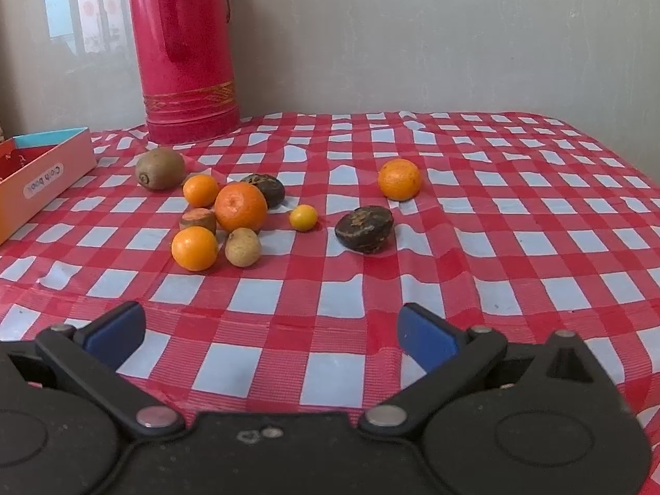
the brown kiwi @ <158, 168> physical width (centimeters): 5.5
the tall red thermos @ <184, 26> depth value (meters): 0.473
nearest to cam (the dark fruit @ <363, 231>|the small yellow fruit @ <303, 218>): dark fruit
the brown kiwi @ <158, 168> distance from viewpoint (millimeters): 393
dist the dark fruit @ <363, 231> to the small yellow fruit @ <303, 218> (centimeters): 5.6
